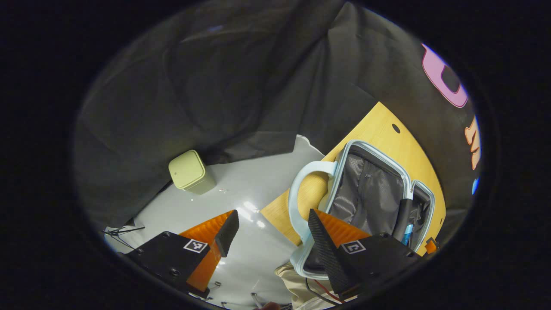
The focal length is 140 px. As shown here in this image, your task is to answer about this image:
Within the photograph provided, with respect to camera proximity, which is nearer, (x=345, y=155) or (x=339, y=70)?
(x=345, y=155)

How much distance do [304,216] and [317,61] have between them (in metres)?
0.767

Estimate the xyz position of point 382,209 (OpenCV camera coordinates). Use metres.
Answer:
(0.230, 0.127, 0.211)

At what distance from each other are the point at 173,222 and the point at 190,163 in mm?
619

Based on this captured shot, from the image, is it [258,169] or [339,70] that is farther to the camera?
[258,169]

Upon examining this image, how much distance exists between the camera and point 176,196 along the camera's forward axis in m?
0.819

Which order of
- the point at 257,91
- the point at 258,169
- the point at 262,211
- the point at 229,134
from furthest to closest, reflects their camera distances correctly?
the point at 258,169, the point at 229,134, the point at 257,91, the point at 262,211

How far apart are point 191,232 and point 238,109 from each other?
1.897ft

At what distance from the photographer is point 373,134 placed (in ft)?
1.250

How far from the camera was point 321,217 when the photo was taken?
0.114 metres

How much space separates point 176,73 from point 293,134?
2.936 feet

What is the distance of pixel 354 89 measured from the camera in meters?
0.578

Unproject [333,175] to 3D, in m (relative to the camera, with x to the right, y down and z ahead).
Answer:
(0.100, 0.034, 0.219)

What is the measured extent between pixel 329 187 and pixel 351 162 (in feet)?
0.322

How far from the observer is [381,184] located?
0.791 feet

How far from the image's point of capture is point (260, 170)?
1018mm

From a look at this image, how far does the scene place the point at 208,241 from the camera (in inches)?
2.76

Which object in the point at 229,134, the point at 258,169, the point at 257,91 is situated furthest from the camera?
the point at 258,169

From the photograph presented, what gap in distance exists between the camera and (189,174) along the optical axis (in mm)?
607

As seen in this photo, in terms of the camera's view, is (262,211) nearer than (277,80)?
Yes

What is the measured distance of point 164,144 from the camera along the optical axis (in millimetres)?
408

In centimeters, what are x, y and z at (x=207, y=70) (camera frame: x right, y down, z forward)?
(-18.2, -26.5, 26.7)

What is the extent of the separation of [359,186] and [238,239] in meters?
0.857
